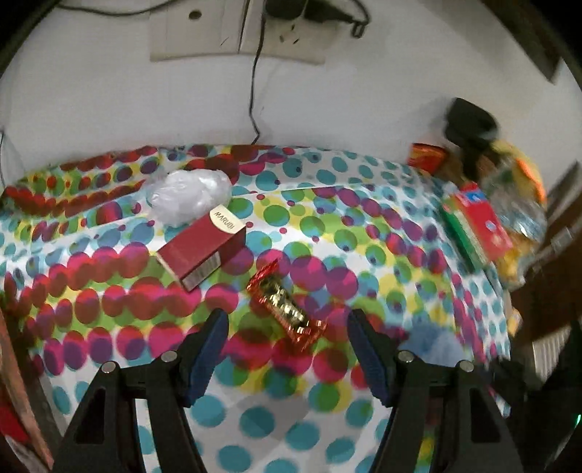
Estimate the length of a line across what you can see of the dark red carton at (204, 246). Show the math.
Physical span: about 3.6 cm
Edge pixels: (188, 226), (220, 266)
Span in pixels = sqrt((220 - 188)^2 + (266 - 226)^2) = 51 px
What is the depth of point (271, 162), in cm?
22.3
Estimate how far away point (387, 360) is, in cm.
7.1
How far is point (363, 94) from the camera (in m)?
0.201
